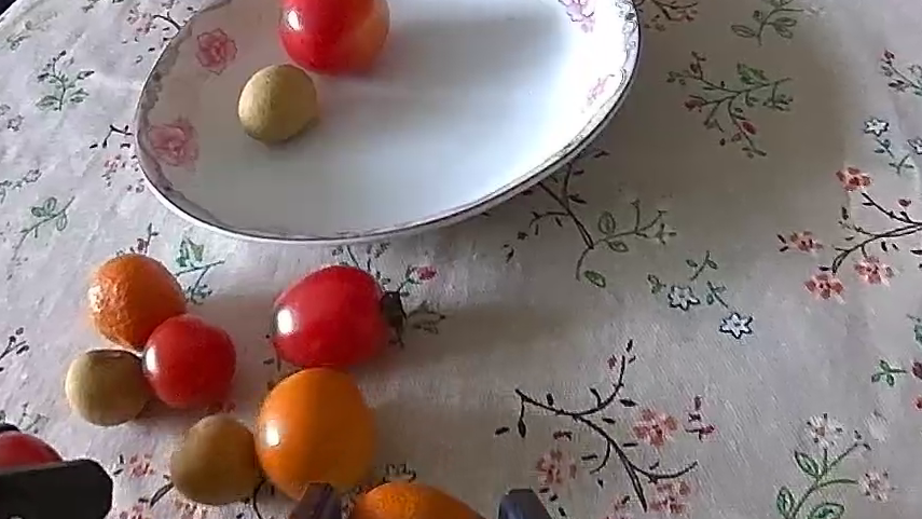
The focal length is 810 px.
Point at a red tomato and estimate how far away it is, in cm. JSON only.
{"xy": [190, 356], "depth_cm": 23.2}
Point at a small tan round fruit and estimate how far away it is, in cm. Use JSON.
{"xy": [279, 98], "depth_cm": 27.9}
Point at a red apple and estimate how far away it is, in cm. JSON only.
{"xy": [333, 26], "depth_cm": 28.5}
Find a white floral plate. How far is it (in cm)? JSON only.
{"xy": [513, 45], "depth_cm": 29.8}
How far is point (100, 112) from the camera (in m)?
0.343
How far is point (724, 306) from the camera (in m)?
0.225
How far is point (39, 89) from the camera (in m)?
0.365
